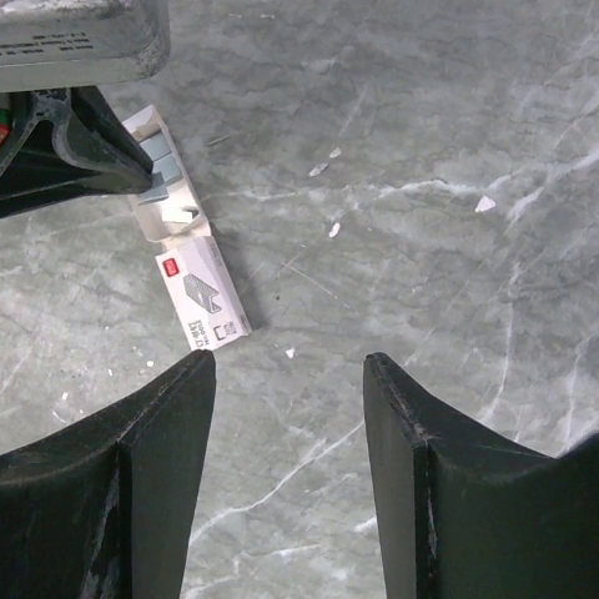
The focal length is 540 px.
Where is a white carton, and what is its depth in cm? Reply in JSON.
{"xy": [172, 219], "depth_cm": 28.6}
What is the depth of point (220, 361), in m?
0.291
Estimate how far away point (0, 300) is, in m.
0.313
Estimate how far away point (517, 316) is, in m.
0.265
